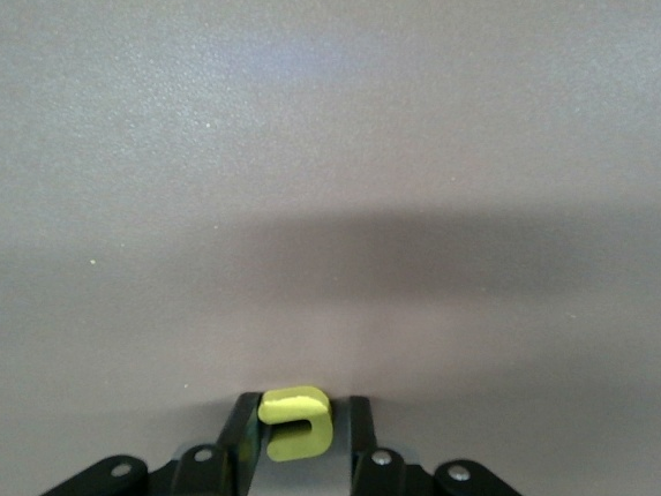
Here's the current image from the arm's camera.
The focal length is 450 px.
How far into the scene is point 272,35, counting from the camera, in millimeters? 137 mm.
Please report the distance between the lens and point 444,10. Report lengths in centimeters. 13.5 cm.
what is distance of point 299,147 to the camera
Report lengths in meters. 0.142 m.
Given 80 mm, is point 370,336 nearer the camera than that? No.
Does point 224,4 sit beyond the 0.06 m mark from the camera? Yes.
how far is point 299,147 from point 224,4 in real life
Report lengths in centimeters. 4.8 cm.
